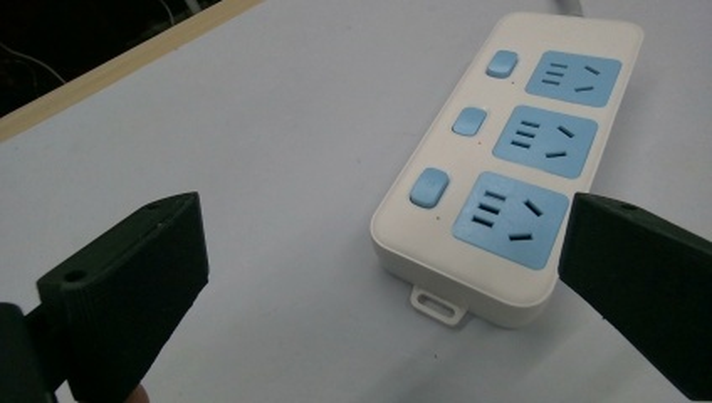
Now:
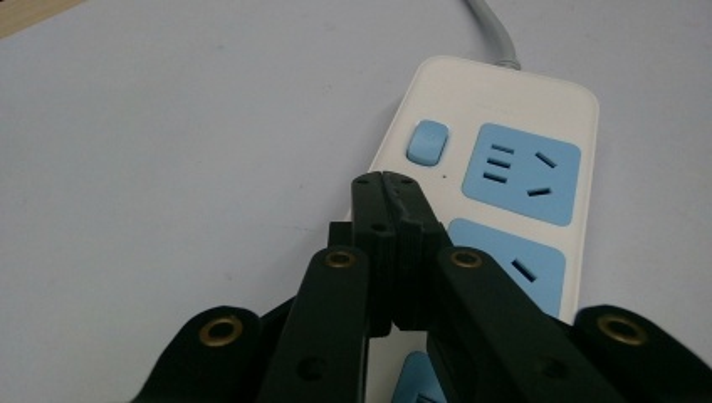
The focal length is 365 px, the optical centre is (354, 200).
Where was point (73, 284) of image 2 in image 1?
[261, 163]
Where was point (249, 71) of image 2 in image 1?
[370, 40]
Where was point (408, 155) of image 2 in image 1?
[487, 72]
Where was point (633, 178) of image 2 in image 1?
[683, 97]
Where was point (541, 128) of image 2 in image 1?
[592, 51]
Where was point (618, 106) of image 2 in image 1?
[679, 46]
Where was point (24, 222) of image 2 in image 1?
[230, 131]
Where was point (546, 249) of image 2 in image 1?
[584, 120]
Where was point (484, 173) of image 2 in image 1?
[542, 80]
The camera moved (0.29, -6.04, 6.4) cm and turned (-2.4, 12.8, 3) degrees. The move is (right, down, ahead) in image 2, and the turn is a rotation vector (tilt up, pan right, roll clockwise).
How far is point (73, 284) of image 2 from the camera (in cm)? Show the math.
Match in image 1: (261, 163)
Lens distortion: small
Without the rotation = (261, 163) rotated by (2.4, -12.8, -3) degrees = (164, 151)
Parallax in y = 151 − 284 = -133 px
Pixels from centre = 151 − 200 = -49 px
Depth = (focal length × move down − pixels from centre × move ahead) ÷ parallax = (365 × (-6.04) − (-49) × 6.4) ÷ (-133) = (-2204.6 − (-313.6)) ÷ (-133) = -1891 ÷ (-133) = 14.2 cm
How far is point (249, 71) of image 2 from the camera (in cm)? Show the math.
Match in image 1: (370, 40)
Lens distortion: small
Without the rotation = (370, 40) rotated by (2.4, -12.8, -3) degrees = (278, 20)
Parallax in y = 20 − 71 = -51 px
Pixels from centre = 20 − 200 = -180 px
Depth = (focal length × move down − pixels from centre × move ahead) ÷ parallax = (365 × (-6.04) − (-180) × 6.4) ÷ (-51) = (-2204.6 − (-1152)) ÷ (-51) = -1052.6 ÷ (-51) = 20.6 cm
